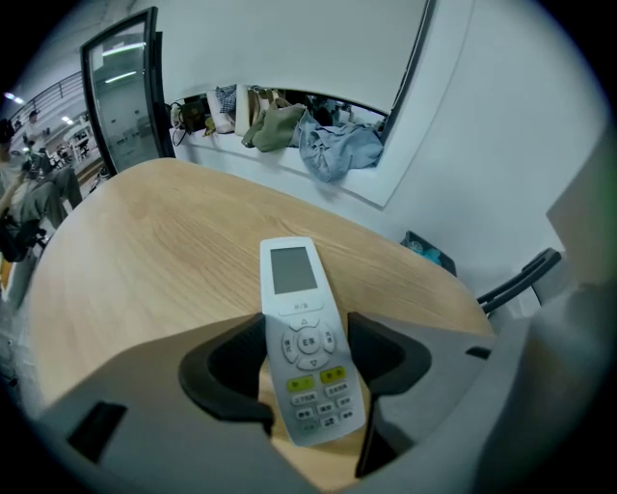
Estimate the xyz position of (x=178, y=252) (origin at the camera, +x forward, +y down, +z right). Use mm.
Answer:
(128, 9, -142)

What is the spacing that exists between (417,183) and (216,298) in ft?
2.130

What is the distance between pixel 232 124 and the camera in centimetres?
56.3

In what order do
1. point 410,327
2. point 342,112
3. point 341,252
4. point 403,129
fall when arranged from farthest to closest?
point 342,112 > point 403,129 > point 341,252 > point 410,327

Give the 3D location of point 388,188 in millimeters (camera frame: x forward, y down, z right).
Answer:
(506, -216, 310)

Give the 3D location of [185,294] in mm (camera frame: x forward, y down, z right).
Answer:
(106, 46, -112)

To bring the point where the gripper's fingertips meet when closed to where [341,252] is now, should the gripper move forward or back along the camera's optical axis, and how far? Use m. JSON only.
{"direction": "forward", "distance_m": 0.059}

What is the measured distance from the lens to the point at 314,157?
0.524 m

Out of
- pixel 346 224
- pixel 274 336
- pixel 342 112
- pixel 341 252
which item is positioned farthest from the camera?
pixel 342 112

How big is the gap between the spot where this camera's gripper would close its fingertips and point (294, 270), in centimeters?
3.9

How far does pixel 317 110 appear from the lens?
2.651 feet

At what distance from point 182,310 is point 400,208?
69.5cm

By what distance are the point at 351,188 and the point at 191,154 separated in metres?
1.140

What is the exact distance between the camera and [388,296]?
14.2cm

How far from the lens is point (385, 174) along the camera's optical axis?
475mm

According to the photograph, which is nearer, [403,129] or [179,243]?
[179,243]

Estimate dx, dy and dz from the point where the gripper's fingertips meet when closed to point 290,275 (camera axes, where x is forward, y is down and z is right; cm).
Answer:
(1.0, -2.7, -2.3)

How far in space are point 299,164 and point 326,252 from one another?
550mm

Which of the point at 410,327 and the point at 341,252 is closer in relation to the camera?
the point at 410,327

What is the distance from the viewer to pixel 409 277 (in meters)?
0.164

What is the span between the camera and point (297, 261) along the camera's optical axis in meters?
0.130

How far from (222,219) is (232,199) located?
1.70 inches

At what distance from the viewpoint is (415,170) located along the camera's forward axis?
0.417 meters

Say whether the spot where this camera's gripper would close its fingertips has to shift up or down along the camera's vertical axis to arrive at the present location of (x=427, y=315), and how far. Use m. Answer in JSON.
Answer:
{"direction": "down", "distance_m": 0.031}

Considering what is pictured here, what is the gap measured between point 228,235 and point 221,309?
82mm

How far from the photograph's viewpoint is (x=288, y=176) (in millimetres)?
663

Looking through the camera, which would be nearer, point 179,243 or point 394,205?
point 179,243
